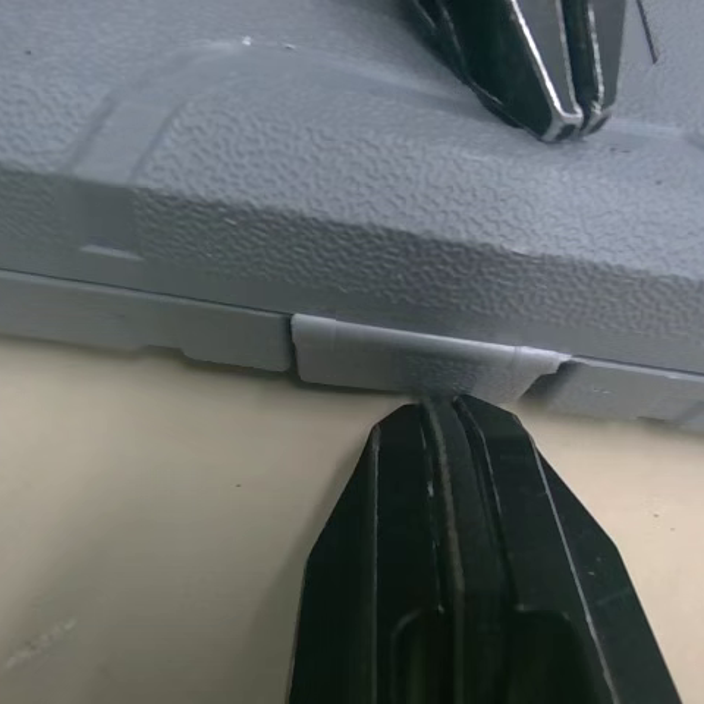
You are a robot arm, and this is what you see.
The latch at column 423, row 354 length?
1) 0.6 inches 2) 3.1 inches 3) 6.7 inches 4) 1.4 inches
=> 4)
